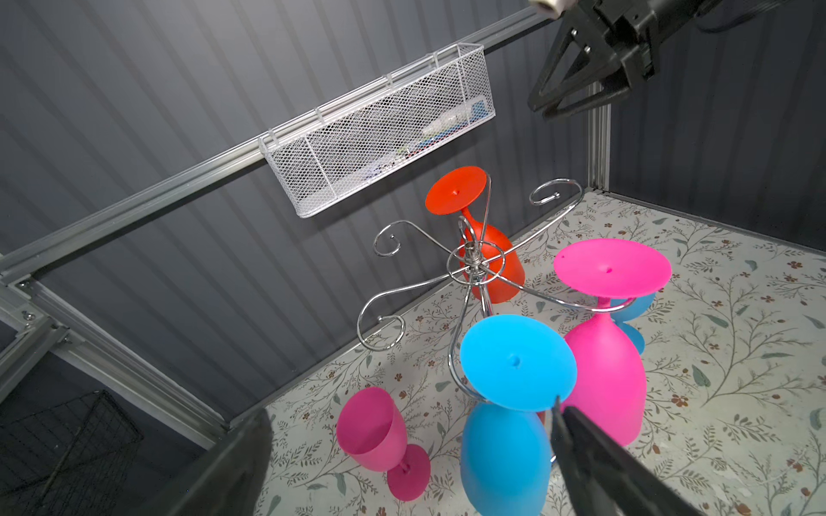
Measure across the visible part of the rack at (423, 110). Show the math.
True span: about 38.3 cm
Opposite edges: (278, 179), (488, 76)
Span in pixels = sqrt((488 - 278)^2 + (179 - 76)^2) = 234 px
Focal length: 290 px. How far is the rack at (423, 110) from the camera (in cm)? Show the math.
Depth = focal length * true span / span in pixels = 290 * 38.3 / 234 = 47.5 cm
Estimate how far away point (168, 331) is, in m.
0.567
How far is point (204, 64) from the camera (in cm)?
43.4
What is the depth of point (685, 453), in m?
0.372
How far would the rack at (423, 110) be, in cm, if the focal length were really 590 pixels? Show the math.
Depth = focal length * true span / span in pixels = 590 * 38.3 / 234 = 96.6 cm
